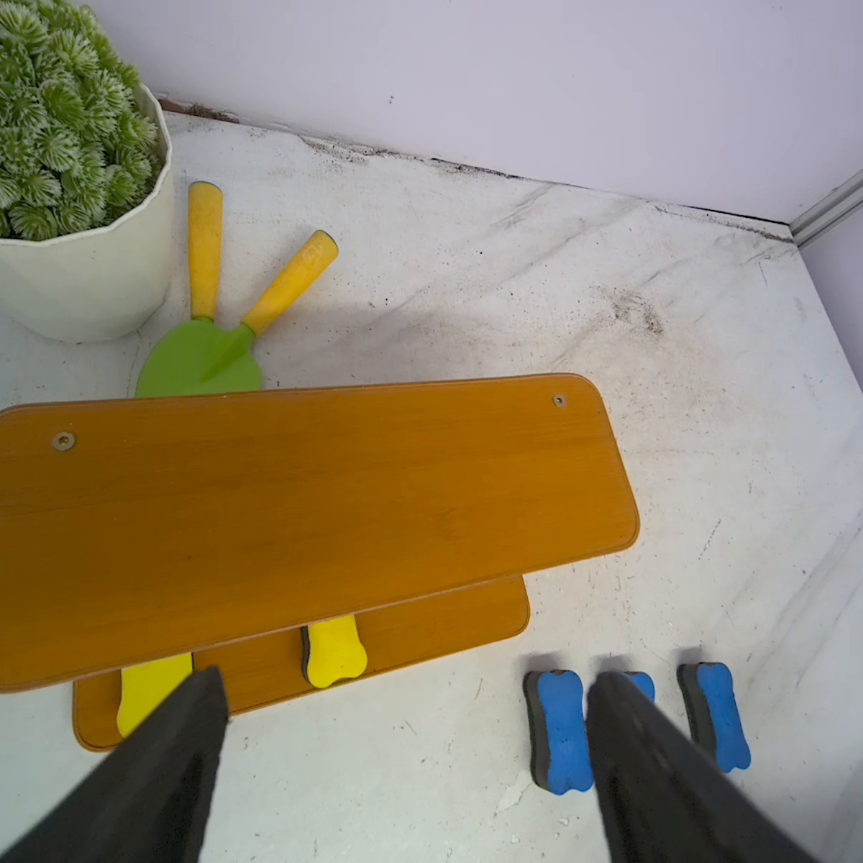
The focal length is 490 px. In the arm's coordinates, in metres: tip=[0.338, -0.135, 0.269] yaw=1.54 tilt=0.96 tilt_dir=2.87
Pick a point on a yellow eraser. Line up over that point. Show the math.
Yellow eraser: at (335, 654)
Spot straight below the gripper: (287, 683)
Offset right in the picture ≈ 0.025 m
Offset up in the picture ≈ 0.015 m
Picture right, in the arm's axes = (cos(yaw), sin(yaw)) = (cos(1.54), sin(1.54)) = (0.031, 1.000)
Picture up, in the arm's axes = (-sin(yaw), cos(yaw)) = (-1.000, 0.031)
Move = offset right × picture right + offset up × picture up = 0.025 × (0.031, 1.000) + 0.015 × (-1.000, 0.031) = (-0.014, 0.025) m
New position = tip + move = (0.338, -0.135) + (-0.014, 0.025) = (0.324, -0.110) m
Length of the move = √((-0.014)² + 0.025²) = 0.029 m
Lined up already (within 0.02 m)? 0.029 ≥ 0.02, so no
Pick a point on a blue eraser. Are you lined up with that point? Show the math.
Blue eraser: at (561, 765)
Spot straight below the gripper: (287, 683)
Offset right in the picture ≈ 0.187 m
Offset up in the picture ≈ -0.047 m
Picture right, in the arm's axes = (cos(yaw), sin(yaw)) = (cos(1.54), sin(1.54)) = (0.031, 1.000)
Picture up, in the arm's axes = (-sin(yaw), cos(yaw)) = (-1.000, 0.031)
Move = offset right × picture right + offset up × picture up = 0.187 × (0.031, 1.000) + (-0.047) × (-1.000, 0.031) = (0.053, 0.186) m
New position = tip + move = (0.338, -0.135) + (0.053, 0.186) = (0.391, 0.051) m
Length of the move = √(0.053² + 0.186²) = 0.193 m
Lined up (within 0.02 m)? 0.193 ≥ 0.02, so no
